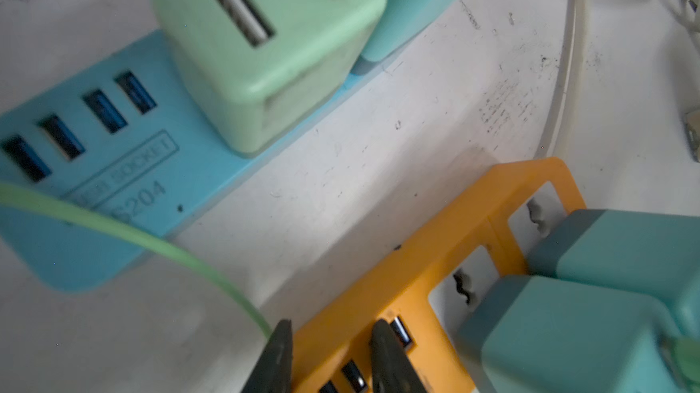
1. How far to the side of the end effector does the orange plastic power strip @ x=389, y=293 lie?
2.2 cm to the right
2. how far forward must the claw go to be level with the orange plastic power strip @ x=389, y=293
1.1 cm
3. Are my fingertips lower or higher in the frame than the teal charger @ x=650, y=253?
lower
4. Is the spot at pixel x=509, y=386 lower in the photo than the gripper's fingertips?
yes
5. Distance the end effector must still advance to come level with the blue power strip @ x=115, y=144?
1.1 cm
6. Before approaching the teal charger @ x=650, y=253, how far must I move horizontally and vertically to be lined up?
10.9 cm to the right; 2.5 cm up
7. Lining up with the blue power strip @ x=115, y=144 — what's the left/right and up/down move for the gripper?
6.2 cm to the left; 6.2 cm up
